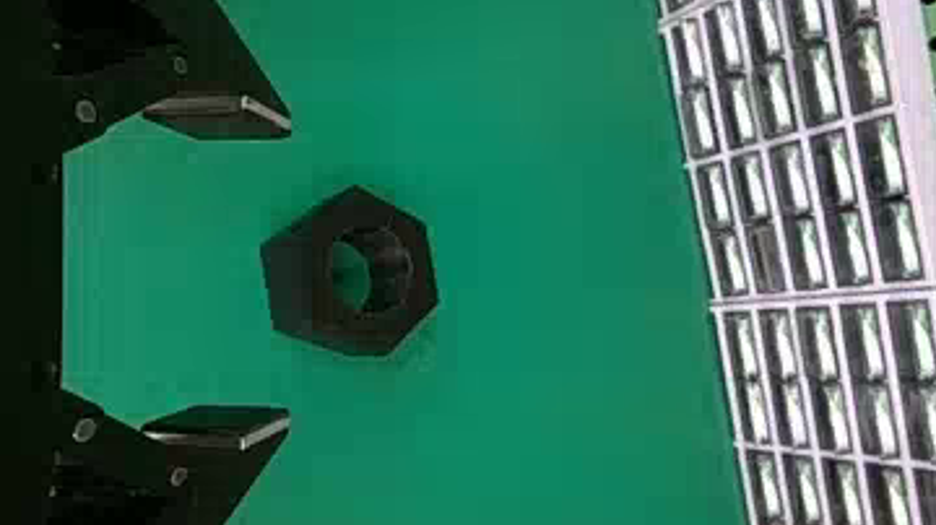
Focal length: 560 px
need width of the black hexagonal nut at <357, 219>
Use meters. 0.092 meters
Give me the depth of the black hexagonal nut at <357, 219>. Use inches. 12.4 inches
